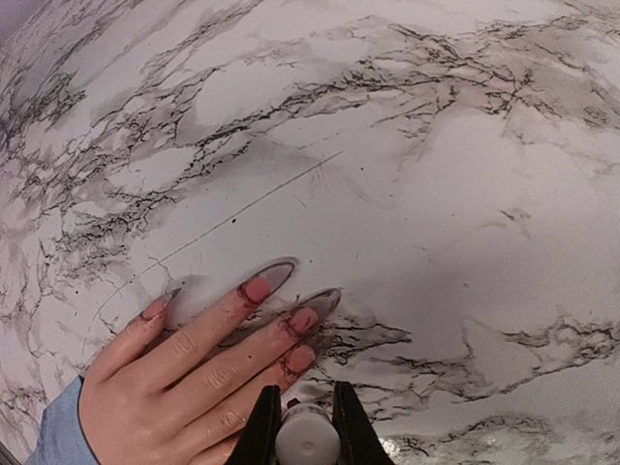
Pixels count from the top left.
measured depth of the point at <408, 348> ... 0.13 m
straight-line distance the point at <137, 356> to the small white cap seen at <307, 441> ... 0.12 m
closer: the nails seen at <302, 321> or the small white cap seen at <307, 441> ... the small white cap
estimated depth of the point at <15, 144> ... 0.29 m
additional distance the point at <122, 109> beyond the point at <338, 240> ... 0.07 m
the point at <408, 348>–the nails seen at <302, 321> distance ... 0.05 m
